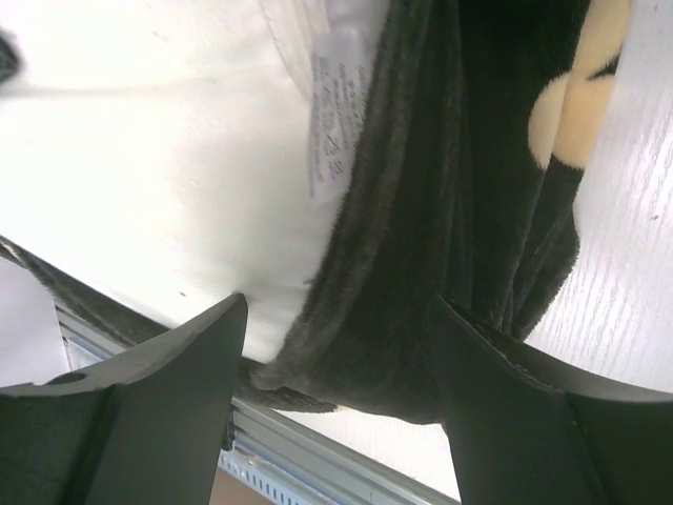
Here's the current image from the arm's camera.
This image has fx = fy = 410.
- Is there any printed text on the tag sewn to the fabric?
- Yes, there is.
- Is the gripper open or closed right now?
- The gripper is open, with a gap between its two fingers.
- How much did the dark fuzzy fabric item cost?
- The photo can't tell us that.
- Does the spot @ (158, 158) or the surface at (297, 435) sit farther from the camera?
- The surface at (297, 435).
